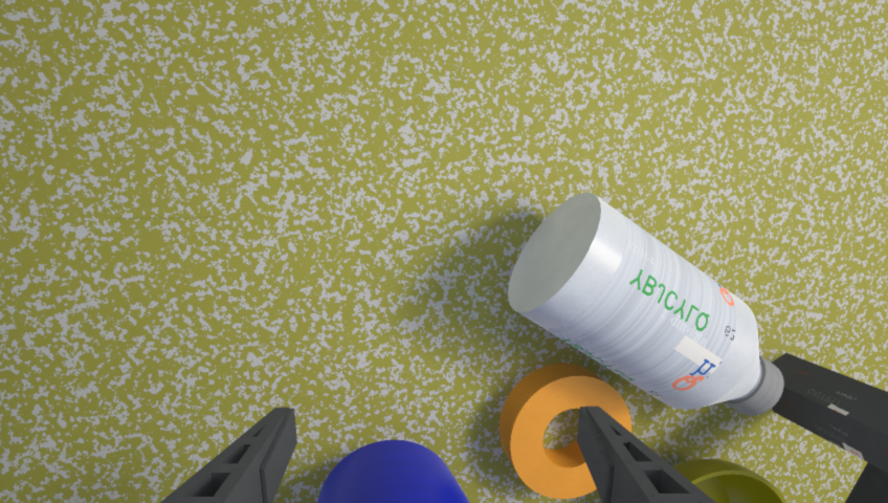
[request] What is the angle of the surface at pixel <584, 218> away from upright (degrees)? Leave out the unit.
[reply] 0
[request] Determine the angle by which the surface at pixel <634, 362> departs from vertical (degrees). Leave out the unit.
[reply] 44
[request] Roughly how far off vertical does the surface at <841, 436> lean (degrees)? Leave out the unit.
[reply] 0
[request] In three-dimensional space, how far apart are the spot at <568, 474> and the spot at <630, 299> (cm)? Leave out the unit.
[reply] 11.1
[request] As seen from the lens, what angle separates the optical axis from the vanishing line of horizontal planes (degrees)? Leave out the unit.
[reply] 76
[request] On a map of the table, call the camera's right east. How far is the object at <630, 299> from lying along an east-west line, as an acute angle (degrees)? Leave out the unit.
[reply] 33
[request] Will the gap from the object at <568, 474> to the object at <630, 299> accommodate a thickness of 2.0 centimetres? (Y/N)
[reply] N
